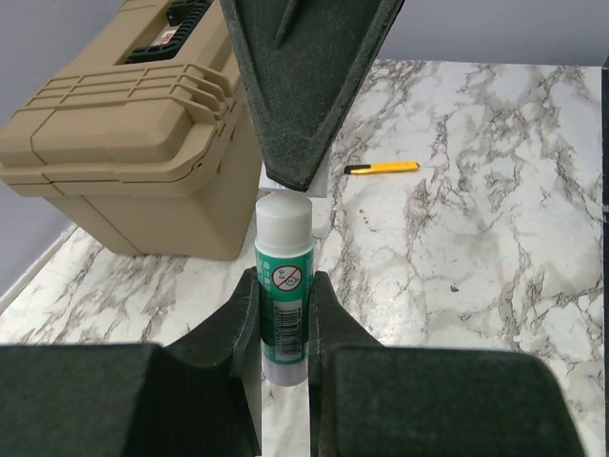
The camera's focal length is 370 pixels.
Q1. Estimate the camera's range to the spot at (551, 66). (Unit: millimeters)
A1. 607 mm

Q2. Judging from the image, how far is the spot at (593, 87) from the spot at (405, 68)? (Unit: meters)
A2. 0.293 m

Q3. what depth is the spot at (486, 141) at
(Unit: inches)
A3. 21.1 in

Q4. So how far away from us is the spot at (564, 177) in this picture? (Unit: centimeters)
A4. 47.2 cm

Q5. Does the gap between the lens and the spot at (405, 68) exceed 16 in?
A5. yes

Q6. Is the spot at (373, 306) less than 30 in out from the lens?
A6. yes

